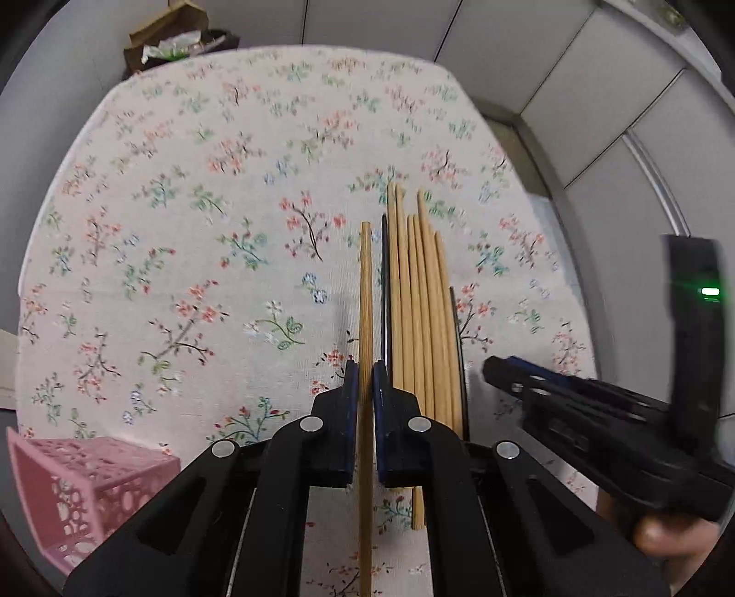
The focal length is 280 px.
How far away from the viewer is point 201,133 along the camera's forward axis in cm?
21.2

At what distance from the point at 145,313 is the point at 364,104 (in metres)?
0.299

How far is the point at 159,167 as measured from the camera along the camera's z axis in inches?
7.58

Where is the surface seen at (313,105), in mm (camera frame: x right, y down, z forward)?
(-59, -211, 249)

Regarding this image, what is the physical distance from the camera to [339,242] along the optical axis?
0.680 ft

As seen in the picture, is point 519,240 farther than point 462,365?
Yes

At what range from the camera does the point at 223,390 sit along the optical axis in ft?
0.521

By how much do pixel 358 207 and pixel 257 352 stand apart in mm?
134

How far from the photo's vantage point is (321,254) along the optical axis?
202 millimetres

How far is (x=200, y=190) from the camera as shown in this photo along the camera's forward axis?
19.5cm

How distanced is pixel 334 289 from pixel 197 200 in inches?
5.46

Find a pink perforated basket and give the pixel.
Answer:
(87, 487)

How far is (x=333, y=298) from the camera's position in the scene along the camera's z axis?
0.634 feet

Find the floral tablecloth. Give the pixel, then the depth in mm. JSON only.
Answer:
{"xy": [183, 229], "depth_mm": 183}

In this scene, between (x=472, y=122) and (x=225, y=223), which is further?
(x=472, y=122)

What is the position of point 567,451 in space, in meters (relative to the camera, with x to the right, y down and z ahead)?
(0.073, 0.055, 0.074)

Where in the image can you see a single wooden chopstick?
[366,294]

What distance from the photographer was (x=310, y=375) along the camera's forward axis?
174 mm

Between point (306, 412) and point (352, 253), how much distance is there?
11.6cm

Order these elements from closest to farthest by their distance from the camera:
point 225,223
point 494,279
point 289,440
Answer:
1. point 289,440
2. point 225,223
3. point 494,279
